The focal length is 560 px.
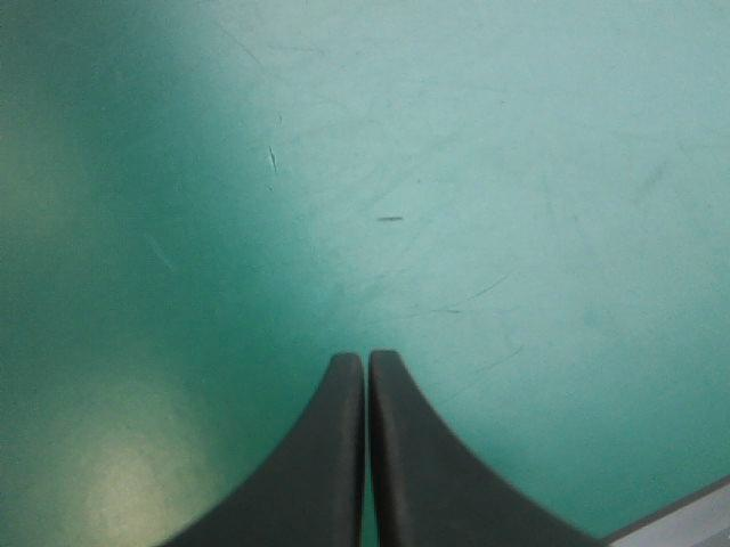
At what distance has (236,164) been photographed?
0.706ft

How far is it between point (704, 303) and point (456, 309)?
8.6cm

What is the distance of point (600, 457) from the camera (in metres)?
0.192

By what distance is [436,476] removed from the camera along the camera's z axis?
0.072 m

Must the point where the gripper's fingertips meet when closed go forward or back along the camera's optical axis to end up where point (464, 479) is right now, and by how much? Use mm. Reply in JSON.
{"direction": "back", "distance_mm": 48}

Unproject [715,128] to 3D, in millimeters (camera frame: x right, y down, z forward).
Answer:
(132, -44, 212)

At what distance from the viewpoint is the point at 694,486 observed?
18.9 cm

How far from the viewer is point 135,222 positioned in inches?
8.32

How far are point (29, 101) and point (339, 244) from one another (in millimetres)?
134

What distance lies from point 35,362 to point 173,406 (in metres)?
0.052

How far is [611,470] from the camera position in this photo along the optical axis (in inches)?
7.51

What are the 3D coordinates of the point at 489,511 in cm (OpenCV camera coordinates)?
(1.5, 3.0, 6.4)

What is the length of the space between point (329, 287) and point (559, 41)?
131 millimetres

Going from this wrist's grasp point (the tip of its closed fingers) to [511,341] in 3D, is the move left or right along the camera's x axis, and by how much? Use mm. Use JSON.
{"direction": "right", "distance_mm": 52}

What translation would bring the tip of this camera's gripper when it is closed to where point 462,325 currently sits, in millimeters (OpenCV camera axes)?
(35, -3, 81)

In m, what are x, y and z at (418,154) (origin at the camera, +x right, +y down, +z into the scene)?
(0.022, -0.035, 0.214)

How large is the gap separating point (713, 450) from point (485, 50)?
0.538ft

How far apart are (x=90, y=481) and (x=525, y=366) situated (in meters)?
0.154

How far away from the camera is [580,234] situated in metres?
0.206

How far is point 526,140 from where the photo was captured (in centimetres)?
21.4

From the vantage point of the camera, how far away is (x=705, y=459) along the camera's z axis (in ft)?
0.626

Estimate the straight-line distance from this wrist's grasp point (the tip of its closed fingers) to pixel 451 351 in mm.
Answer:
85
